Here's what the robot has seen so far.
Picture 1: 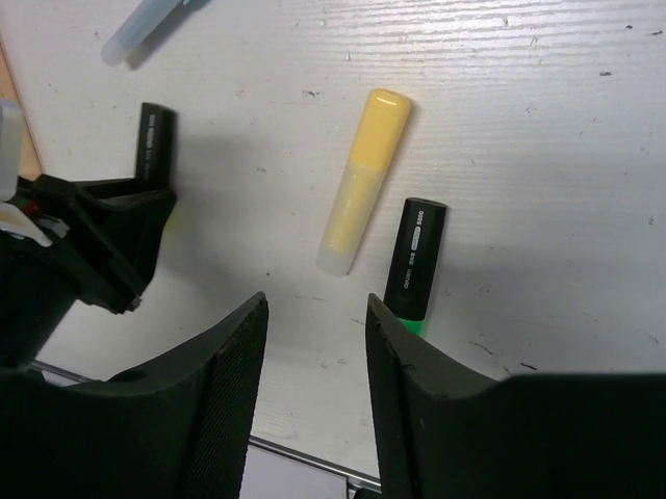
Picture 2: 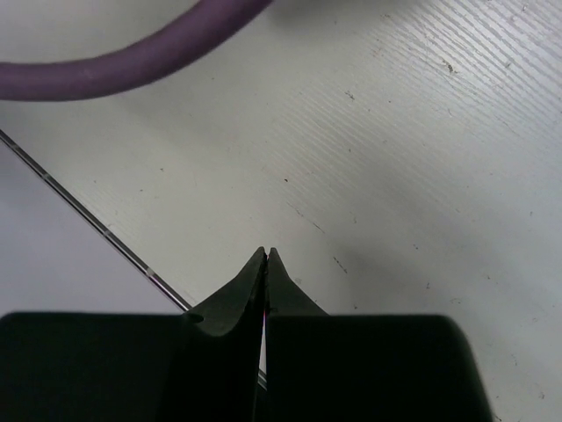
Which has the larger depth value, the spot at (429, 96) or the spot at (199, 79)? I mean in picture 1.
The spot at (199, 79)
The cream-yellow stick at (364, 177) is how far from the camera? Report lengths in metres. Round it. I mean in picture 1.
0.23 m
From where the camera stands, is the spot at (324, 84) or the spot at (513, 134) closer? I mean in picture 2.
The spot at (513, 134)
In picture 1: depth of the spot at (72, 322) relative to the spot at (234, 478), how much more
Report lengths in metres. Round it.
0.34 m
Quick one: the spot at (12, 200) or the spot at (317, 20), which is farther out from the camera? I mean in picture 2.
The spot at (12, 200)
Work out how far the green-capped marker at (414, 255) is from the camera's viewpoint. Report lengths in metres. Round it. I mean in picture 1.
0.24 m
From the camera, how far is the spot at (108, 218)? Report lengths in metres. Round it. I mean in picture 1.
0.23 m
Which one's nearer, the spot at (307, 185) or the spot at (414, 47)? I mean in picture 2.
The spot at (414, 47)
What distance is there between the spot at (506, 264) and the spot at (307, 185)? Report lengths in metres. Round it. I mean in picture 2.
0.14 m
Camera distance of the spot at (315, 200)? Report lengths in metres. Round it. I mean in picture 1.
0.27 m
